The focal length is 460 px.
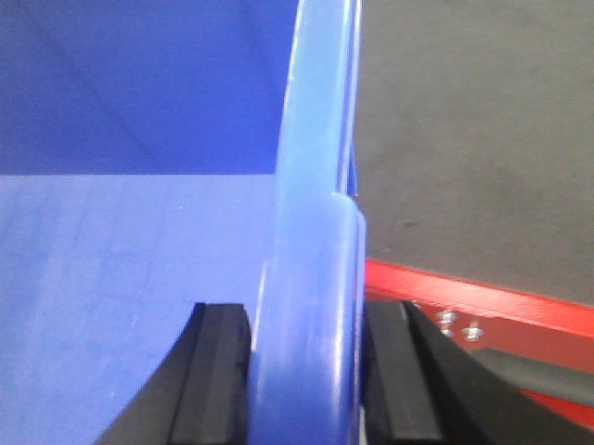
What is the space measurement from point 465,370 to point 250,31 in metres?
0.18

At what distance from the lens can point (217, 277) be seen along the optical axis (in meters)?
0.29

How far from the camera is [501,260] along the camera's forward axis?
49.5 cm

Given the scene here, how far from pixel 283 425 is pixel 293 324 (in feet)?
0.06

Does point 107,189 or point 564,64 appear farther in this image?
point 564,64

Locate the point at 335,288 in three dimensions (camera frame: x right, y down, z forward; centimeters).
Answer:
(0.8, 1.7, 9.5)

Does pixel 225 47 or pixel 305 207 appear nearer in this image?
pixel 305 207

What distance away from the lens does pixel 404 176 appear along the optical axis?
559mm

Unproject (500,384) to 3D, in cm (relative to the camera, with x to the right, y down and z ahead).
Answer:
(3.4, 3.0, 7.7)

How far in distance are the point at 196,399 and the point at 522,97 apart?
26.20 inches

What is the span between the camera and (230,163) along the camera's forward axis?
31.6 cm

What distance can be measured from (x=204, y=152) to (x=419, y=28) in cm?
55.1

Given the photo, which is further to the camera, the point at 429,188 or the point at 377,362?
the point at 429,188

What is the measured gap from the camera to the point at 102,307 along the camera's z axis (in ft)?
0.97

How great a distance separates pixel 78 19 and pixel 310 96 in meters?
0.16

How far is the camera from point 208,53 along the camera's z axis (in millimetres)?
231

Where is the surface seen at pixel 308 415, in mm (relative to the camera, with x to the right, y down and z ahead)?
(2, 39, 86)

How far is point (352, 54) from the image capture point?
0.12 meters

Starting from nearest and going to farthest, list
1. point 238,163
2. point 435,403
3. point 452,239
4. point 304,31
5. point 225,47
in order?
point 435,403 → point 304,31 → point 225,47 → point 238,163 → point 452,239

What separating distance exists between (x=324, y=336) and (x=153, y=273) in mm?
233

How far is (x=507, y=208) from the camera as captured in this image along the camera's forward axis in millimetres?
527

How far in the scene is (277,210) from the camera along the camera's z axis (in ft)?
0.34

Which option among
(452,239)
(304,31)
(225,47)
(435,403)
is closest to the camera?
(435,403)
